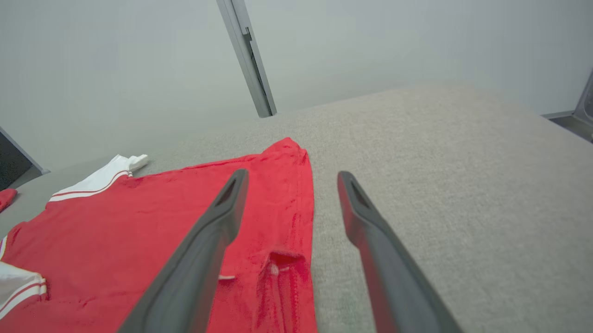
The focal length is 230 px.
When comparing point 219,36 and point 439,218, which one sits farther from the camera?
point 219,36

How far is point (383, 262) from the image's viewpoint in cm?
6.6

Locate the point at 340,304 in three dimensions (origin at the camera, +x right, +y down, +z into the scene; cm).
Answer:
(3.2, 9.7, 15.2)

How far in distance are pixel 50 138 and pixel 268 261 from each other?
112.3cm

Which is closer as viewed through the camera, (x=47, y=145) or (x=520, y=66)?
(x=520, y=66)

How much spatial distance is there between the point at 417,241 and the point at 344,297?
0.234ft

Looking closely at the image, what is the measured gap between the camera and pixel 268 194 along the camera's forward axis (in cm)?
24.4

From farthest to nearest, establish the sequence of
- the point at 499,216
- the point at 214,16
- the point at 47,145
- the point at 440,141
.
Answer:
the point at 47,145
the point at 214,16
the point at 440,141
the point at 499,216

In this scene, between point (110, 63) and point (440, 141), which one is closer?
point (440, 141)

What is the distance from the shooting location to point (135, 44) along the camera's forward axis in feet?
2.016

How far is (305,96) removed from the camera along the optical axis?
2.293 ft

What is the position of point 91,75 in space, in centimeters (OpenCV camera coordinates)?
(-62.1, -26.8, 66.7)

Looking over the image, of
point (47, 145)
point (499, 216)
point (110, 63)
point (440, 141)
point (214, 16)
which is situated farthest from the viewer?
point (47, 145)

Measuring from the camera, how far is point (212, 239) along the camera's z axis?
0.229 ft

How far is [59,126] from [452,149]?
115.5 centimetres

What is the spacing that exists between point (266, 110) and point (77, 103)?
632 millimetres

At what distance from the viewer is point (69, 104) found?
28.53 inches

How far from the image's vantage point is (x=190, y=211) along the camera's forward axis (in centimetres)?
25.3

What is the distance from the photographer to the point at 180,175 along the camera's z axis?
31.6 centimetres

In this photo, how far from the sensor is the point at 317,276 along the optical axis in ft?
0.555

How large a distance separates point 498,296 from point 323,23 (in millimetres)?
630

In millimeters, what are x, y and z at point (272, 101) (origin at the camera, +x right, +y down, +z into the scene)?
(-69, -193, 714)

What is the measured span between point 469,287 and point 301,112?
1.142 feet
